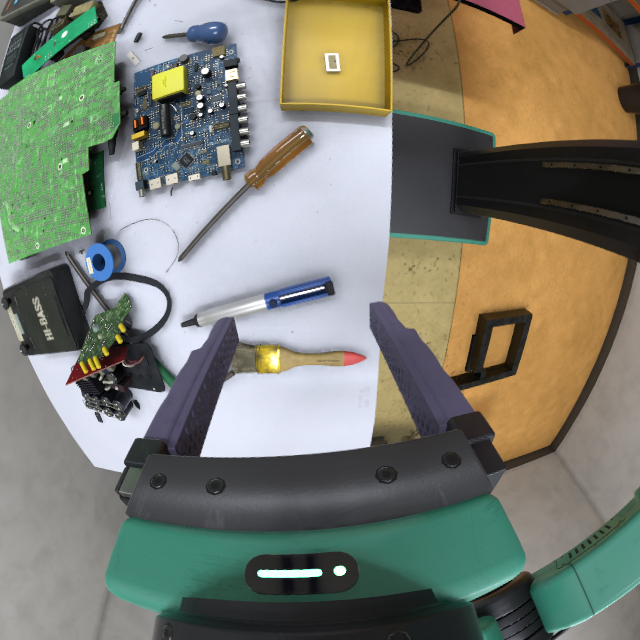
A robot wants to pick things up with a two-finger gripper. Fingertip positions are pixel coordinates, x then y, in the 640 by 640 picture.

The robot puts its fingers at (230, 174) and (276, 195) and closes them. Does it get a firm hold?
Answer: No

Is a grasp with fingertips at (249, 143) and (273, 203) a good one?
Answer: No

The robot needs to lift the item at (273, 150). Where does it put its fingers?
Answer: [[248, 158], [277, 187]]

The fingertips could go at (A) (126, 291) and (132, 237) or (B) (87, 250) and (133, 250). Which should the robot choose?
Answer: B

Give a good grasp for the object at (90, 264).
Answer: [[101, 232], [118, 282]]

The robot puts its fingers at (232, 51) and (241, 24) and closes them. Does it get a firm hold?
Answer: No

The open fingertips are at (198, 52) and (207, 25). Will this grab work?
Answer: Yes

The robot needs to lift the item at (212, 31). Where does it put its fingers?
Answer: [[198, 57], [214, 19]]

